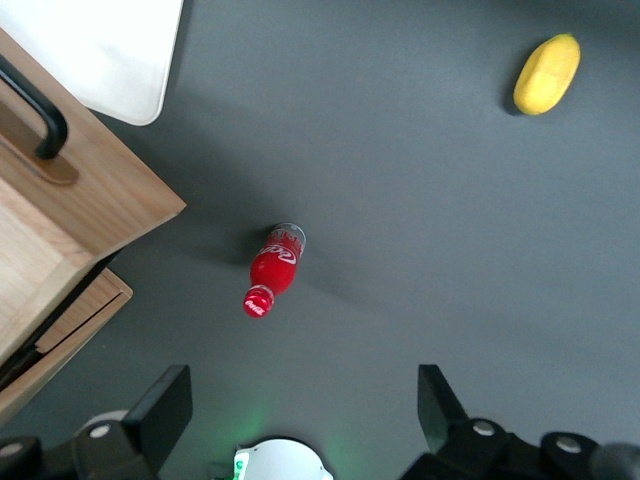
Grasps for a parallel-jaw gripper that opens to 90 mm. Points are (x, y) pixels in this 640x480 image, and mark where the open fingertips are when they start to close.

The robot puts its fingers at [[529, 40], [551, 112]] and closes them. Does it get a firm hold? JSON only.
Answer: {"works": true}

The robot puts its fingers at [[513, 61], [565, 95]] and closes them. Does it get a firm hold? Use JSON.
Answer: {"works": true}

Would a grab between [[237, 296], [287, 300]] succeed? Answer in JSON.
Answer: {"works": true}

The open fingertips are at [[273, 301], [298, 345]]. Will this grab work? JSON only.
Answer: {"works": false, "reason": "finger_hits_object"}

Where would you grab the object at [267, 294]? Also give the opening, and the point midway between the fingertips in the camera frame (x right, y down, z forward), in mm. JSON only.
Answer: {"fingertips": [[240, 293], [283, 292]], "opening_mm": 48, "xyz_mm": [-67, 56, 415]}

